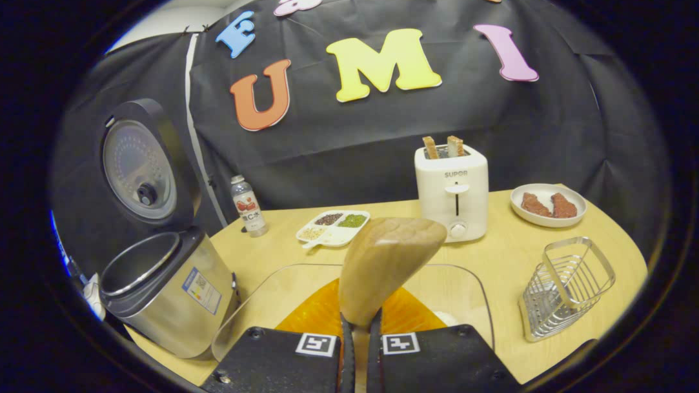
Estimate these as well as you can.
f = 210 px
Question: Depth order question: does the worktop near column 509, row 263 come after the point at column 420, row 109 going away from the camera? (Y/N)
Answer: N

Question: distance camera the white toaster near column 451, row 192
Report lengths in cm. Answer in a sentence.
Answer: The distance from the camera to the white toaster near column 451, row 192 is 30.0 cm.

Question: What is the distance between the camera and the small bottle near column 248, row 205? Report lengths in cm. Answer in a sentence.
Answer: Seen from the camera, the small bottle near column 248, row 205 lies at a depth of 51.8 cm.

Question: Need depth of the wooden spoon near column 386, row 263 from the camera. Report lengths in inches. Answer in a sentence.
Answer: The distance between the lens and the wooden spoon near column 386, row 263 is 3.0 in.

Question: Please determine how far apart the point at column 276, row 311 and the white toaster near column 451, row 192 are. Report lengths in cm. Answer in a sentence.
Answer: The direct distance between the point at column 276, row 311 and the white toaster near column 451, row 192 works out to 34.9 cm.

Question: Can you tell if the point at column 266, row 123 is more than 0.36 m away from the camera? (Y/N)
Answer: Y

